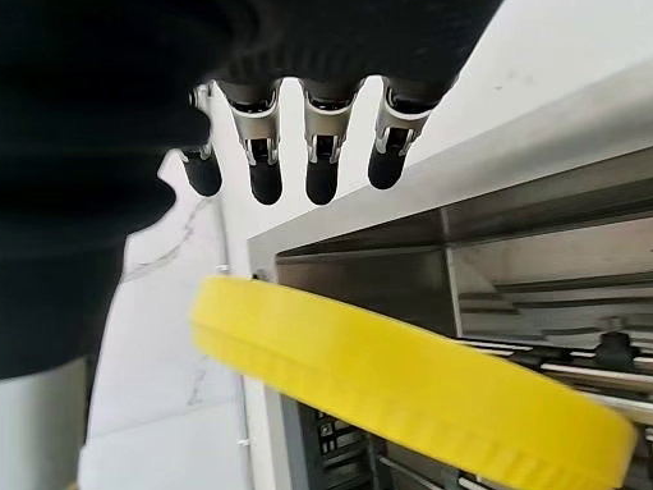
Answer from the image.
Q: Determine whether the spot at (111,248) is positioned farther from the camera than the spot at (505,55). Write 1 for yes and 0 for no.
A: 0
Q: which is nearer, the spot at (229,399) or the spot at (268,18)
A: spot at (268,18)
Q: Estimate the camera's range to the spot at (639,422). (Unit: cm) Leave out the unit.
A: 16.4
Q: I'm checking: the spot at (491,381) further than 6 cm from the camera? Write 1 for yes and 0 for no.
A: 1
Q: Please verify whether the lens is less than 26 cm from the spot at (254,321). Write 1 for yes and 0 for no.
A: 1
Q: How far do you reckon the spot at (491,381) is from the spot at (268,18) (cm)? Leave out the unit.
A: 11.1
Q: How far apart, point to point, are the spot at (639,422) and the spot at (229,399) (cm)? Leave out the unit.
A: 40.6
